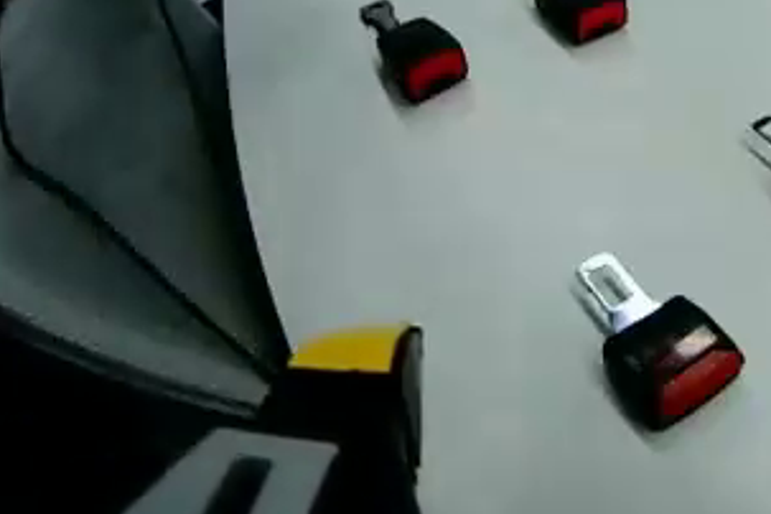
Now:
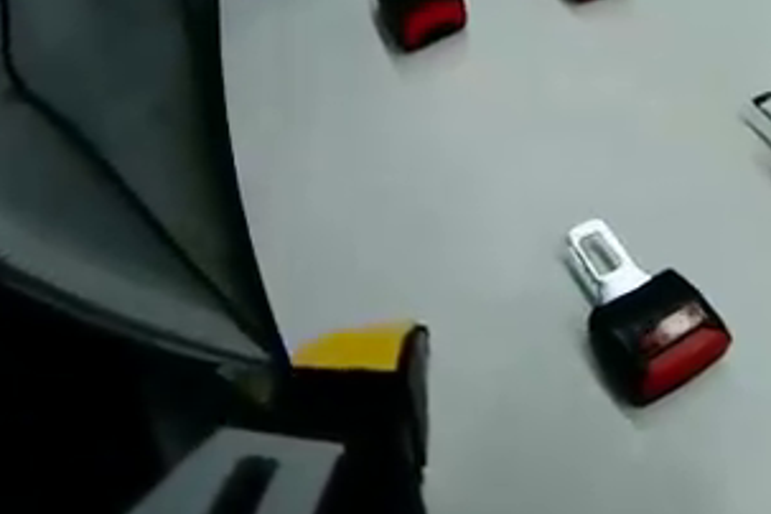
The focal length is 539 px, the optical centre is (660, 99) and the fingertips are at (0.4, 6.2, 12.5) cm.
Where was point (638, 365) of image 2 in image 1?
[653, 390]
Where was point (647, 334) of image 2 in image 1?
[661, 359]
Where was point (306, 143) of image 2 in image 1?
[318, 199]
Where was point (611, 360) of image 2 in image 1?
[627, 386]
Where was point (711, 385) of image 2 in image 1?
[727, 406]
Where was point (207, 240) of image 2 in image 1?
[226, 302]
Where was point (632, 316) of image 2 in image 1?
[644, 343]
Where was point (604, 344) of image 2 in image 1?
[618, 372]
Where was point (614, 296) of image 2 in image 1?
[626, 324]
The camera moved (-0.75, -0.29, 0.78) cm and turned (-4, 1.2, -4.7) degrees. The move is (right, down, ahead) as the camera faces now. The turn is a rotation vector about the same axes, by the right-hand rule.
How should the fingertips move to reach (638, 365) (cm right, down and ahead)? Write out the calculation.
In image 1: (653, 390)
Lens distortion: too large to triangulate
Estimated depth ≈ 19.5 cm
Right of the camera ≈ -0.9 cm
Down from the camera ≈ 10.5 cm
Offset = (right, down, depth) − fingertips = (-0.9, 10.5, 19.5) − (0.4, 6.2, 12.5) = (-1.3, 4.3, 7.0) cm
Between the fingers? no
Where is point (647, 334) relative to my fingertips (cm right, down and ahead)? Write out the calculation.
In image 1: (661, 359)
Lens distortion: too large to triangulate
Estimated depth ≈ 20.4 cm
Right of the camera ≈ -0.5 cm
Down from the camera ≈ 9.5 cm
Offset = (right, down, depth) − fingertips = (-0.5, 9.5, 20.4) − (0.4, 6.2, 12.5) = (-0.9, 3.3, 7.9) cm
Between the fingers? no
